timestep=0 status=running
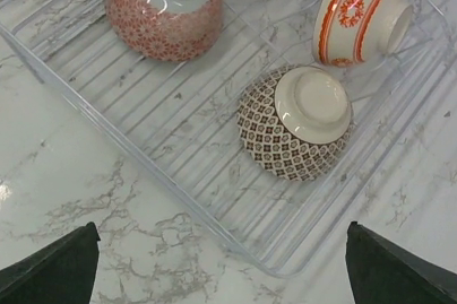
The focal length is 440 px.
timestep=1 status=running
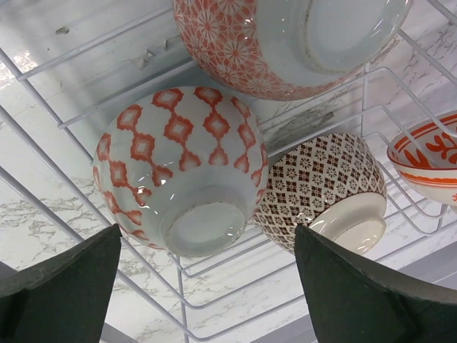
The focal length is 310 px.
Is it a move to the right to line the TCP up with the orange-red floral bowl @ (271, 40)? yes
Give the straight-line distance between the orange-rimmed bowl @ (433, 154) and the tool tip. about 22.4 cm
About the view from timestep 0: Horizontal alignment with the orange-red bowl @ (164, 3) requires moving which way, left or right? left
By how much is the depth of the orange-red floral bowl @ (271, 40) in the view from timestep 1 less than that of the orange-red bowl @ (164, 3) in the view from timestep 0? 25.8 cm
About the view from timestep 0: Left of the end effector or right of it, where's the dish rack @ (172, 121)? left
